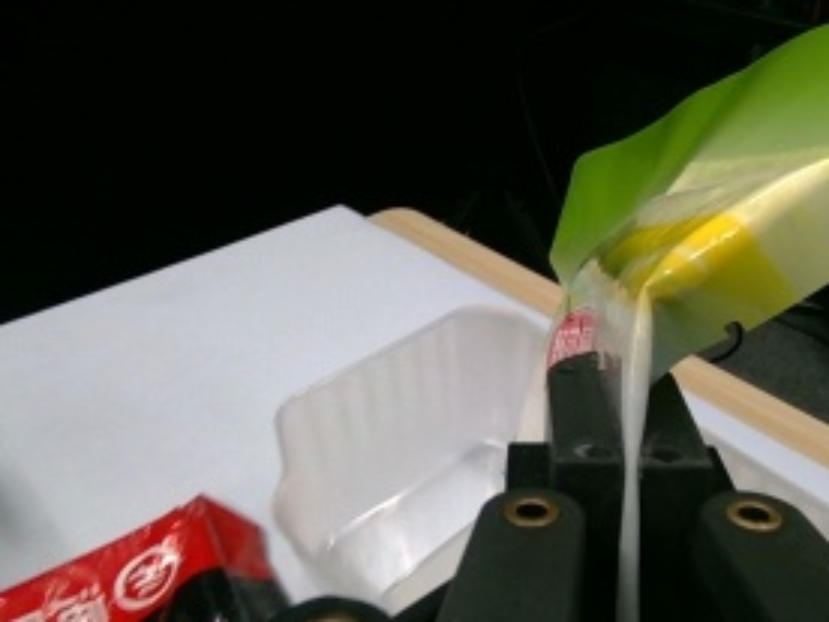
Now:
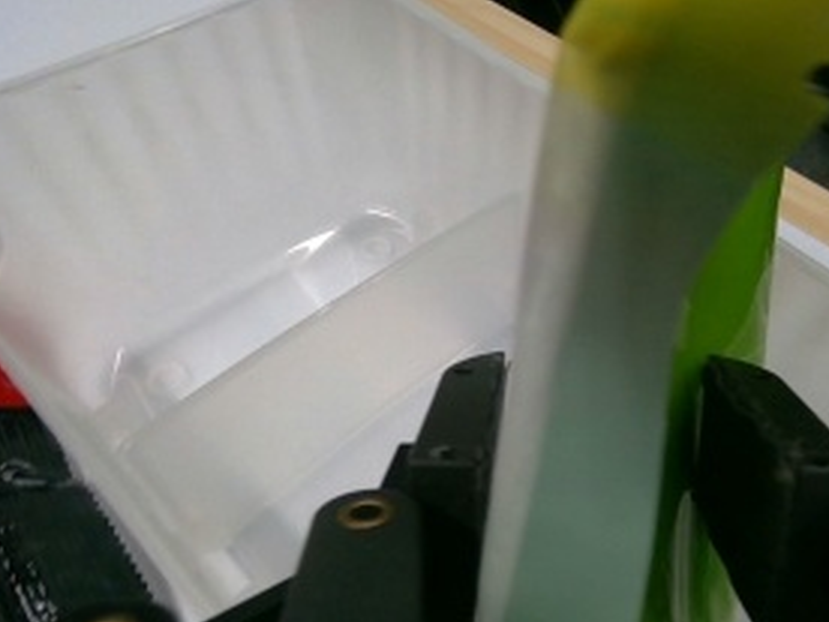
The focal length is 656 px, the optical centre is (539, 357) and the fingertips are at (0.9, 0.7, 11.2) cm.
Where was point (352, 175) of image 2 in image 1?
[473, 420]
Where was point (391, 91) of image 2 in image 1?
[508, 366]
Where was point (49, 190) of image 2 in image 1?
[315, 440]
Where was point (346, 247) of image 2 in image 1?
[465, 467]
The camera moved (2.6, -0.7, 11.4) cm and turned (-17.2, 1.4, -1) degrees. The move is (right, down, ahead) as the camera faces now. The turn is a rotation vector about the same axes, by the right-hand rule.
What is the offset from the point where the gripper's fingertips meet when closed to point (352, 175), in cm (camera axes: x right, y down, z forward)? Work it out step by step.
In image 1: (473, 420)
Lens distortion: small
With the camera's turn undone = (473, 420) rotated by (17.2, -1.4, 1) degrees = (456, 220)
Parallax in x = 456 - 352 = 104 px
Pixels from centre = 456 - 539 = -83 px
Depth = (focal length · move right - pixels from centre · move ahead) / parallax = (656 · 2.6 - (-83) · 11.4) / 104 = (1705.6 - (-946.2)) / 104 = 2651.8 / 104 = 25.5 cm
Right of the camera = (x - centre x) · depth / focal length = (352 - 539) · 25.5 / 656 = -7.3 cm
Down from the camera = (y - centre y) · depth / focal length = (175 - 357) · 25.5 / 656 = -7.1 cm
From the fingertips = (right, down, depth) - fingertips = (-7.3, -7.1, 25.5) - (0.9, 0.7, 11.2) = (-8.2, -7.8, 14.3) cm
Between the fingers? no
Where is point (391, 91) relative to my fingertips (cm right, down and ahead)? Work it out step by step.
In image 1: (508, 366)
Lens distortion: small
With the camera's turn undone = (508, 366) rotated by (17.2, -1.4, 1) degrees = (492, 163)
Parallax in x = 492 - 391 = 101 px
Pixels from centre = 492 - 539 = -47 px
Depth = (focal length · move right - pixels from centre · move ahead) / parallax = (656 · 2.6 - (-47) · 11.4) / 101 = (1705.6 - (-535.8)) / 101 = 2241.4 / 101 = 22.2 cm
Right of the camera = (x - centre x) · depth / focal length = (391 - 539) · 22.2 / 656 = -5.0 cm
Down from the camera = (y - centre y) · depth / focal length = (91 - 357) · 22.2 / 656 = -9.0 cm
From the fingertips = (right, down, depth) - fingertips = (-5.0, -9.0, 22.2) - (0.9, 0.7, 11.2) = (-5.9, -9.7, 11.0) cm
Between the fingers? no
